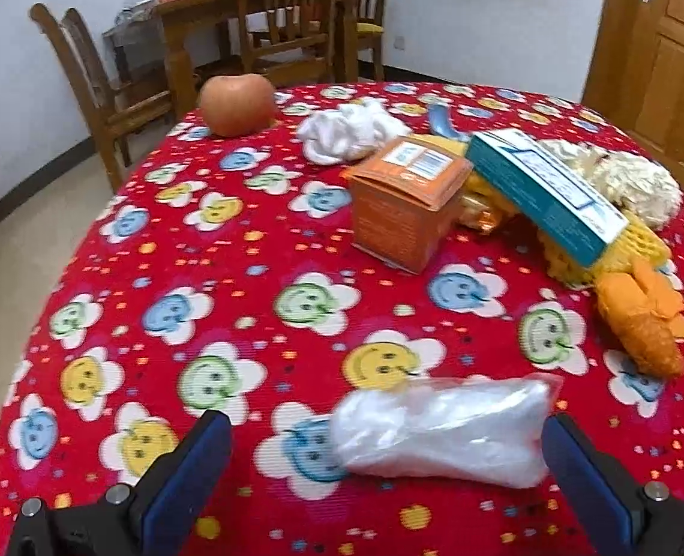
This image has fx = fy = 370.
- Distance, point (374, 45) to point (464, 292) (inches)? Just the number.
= 69.8
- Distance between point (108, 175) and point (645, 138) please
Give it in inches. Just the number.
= 90.6
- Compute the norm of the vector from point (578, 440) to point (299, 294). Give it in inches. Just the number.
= 5.4
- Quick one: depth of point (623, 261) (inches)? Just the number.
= 6.2
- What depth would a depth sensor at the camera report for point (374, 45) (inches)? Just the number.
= 60.2
